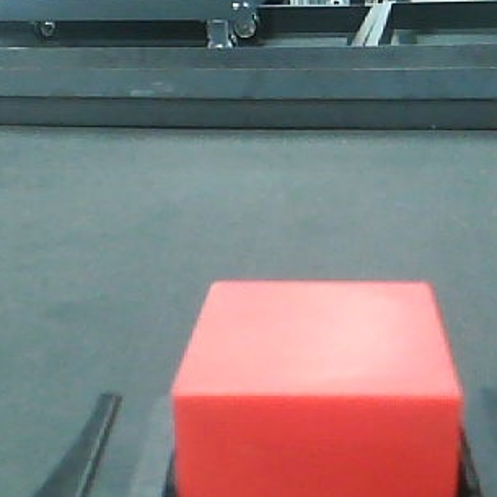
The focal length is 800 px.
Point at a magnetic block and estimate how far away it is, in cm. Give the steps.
Location: (316, 471)
Edges: (175, 448), (462, 455)
Apparent size = √((462 - 175)² + (455 - 448)²) = 287 px
Actual size ≈ 3.3 cm
Depth = focal length × actual size / apparent size = 800 × 3.3 / 287 = 9.2 cm
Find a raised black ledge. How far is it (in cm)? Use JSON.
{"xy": [276, 88], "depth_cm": 99.0}
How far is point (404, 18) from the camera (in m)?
1.766
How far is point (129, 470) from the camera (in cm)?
9.6
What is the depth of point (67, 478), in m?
0.091
